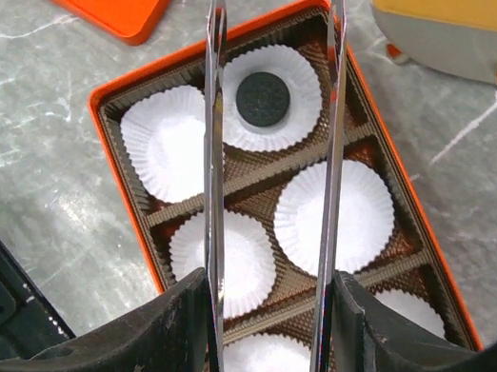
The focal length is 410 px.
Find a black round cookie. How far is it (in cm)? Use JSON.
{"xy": [262, 92], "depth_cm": 34.8}
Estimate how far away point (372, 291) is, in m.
0.32
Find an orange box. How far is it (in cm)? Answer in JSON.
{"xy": [113, 95], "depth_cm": 32.2}
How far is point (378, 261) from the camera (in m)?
0.33
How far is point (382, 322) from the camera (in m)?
0.09
